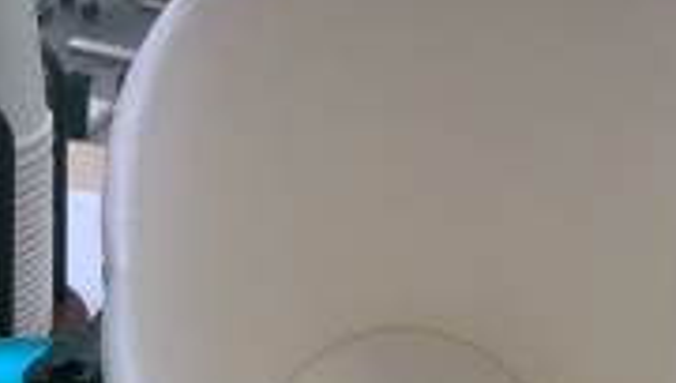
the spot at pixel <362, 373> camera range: 5.7 in.
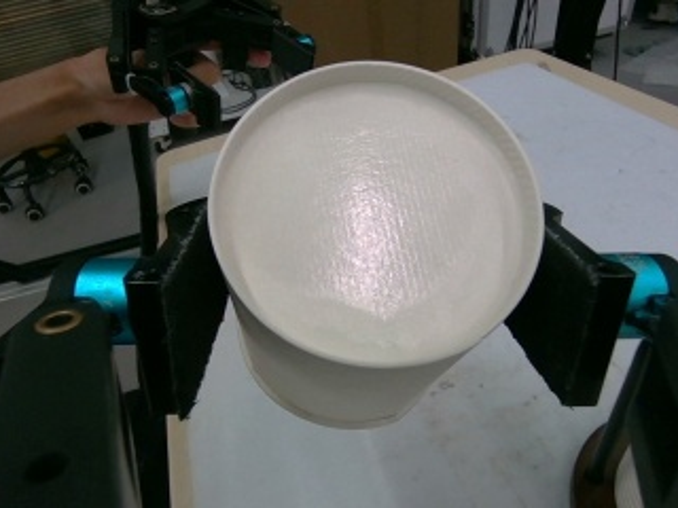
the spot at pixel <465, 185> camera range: 3.8 in.
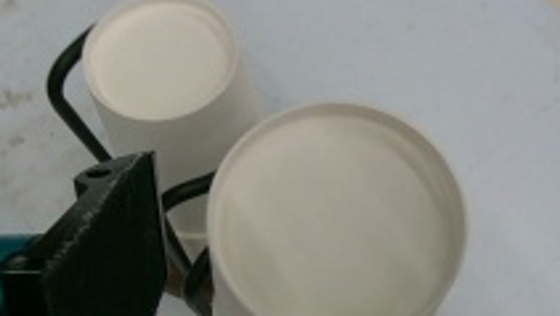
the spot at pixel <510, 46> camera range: 15.0 in.
